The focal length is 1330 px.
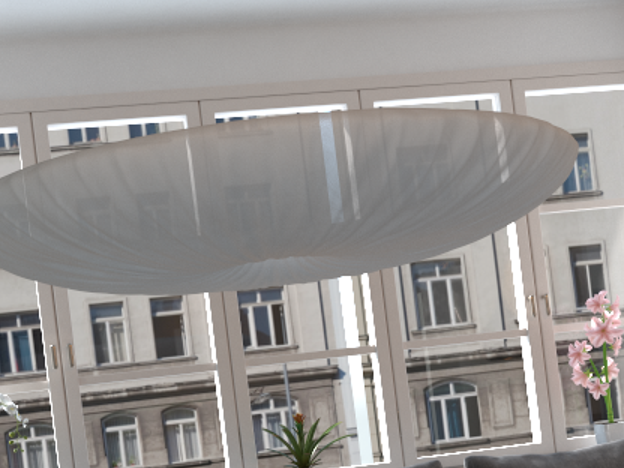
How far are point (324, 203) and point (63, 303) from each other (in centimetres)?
294

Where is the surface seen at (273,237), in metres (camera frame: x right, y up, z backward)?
(-0.08, -0.01, -2.77)

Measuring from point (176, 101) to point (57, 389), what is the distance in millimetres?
1289

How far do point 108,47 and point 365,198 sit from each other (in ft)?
10.4

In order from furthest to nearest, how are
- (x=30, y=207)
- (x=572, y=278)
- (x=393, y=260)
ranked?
(x=572, y=278) → (x=393, y=260) → (x=30, y=207)

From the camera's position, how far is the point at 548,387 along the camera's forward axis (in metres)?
5.78

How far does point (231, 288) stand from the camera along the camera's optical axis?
11.3ft

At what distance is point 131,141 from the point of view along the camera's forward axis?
2562 mm

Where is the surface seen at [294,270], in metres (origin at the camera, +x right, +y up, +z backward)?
(-0.04, -0.09, -3.36)

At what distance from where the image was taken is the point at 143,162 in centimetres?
255

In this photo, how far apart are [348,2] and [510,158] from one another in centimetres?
301

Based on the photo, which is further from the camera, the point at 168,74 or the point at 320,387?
the point at 320,387

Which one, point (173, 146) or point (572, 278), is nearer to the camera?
point (173, 146)

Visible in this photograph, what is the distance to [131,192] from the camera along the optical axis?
2.60 metres

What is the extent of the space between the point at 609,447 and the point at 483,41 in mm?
1895

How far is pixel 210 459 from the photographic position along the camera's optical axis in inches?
2318

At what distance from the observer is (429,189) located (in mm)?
2715

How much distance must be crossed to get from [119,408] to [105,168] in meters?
58.5

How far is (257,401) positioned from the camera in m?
59.0

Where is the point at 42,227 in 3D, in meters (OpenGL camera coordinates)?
(-0.55, 0.01, -2.76)

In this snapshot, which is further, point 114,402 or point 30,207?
point 114,402

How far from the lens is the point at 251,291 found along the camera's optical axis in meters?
59.9

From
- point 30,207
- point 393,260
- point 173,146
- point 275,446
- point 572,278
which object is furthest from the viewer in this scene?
point 275,446
